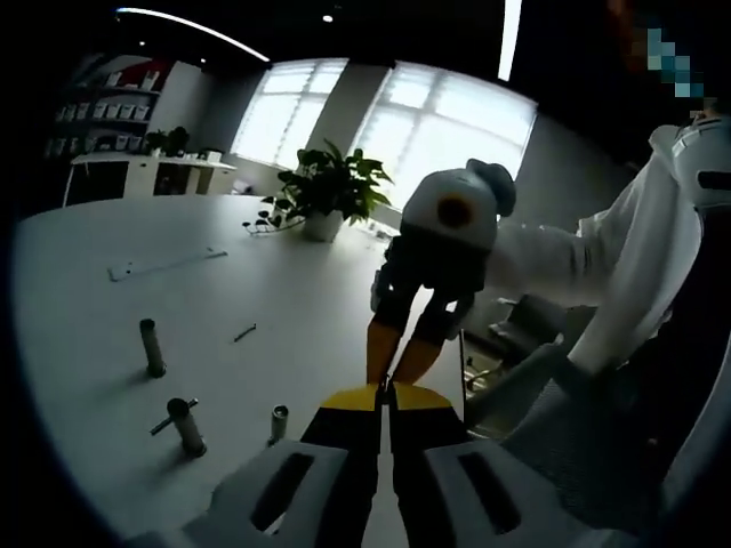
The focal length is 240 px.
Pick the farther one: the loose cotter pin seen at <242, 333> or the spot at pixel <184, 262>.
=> The spot at pixel <184, 262>.
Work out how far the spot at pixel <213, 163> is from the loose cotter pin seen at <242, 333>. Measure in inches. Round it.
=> 134 inches.
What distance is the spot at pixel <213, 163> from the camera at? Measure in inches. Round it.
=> 96 inches.
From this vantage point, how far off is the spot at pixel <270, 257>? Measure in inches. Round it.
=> 22 inches.
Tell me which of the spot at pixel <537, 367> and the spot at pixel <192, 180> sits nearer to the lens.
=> The spot at pixel <537, 367>.
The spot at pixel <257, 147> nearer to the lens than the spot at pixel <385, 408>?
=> No.
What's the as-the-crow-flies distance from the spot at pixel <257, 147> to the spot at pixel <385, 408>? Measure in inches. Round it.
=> 160 inches.
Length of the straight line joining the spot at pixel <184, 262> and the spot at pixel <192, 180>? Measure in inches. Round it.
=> 133 inches.
